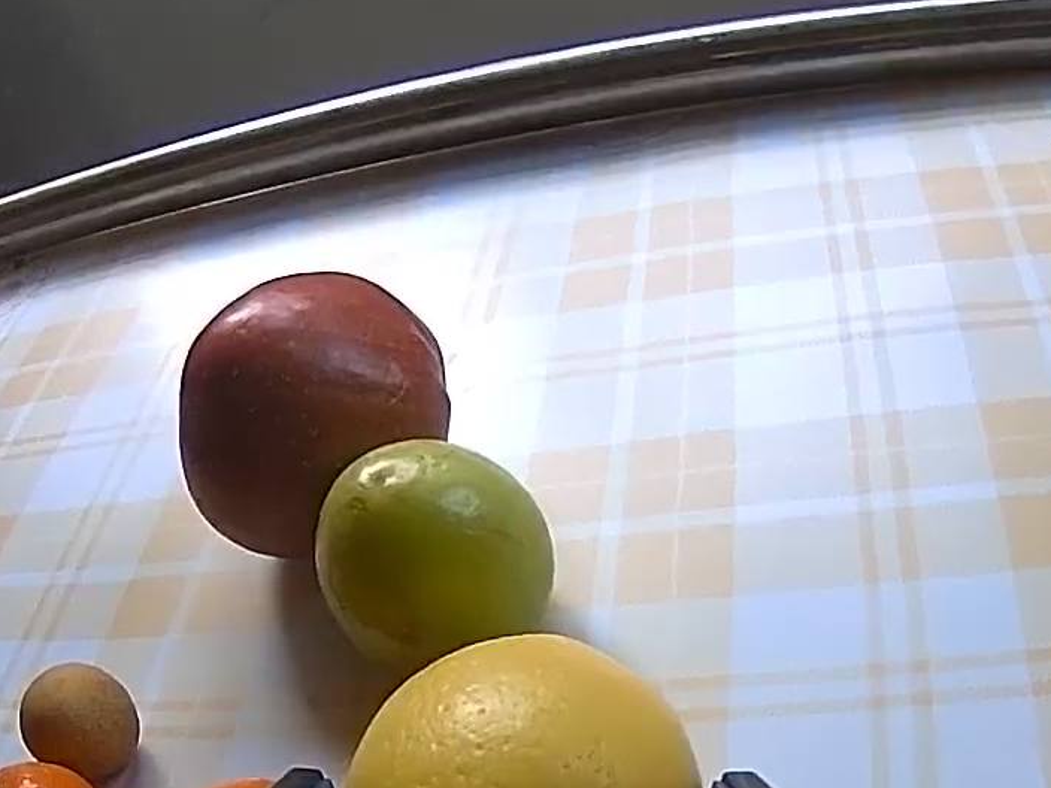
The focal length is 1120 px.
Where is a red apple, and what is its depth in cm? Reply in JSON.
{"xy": [311, 373], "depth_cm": 22.7}
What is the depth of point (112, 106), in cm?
148.1
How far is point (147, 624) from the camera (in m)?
0.27
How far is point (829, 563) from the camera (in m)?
0.22
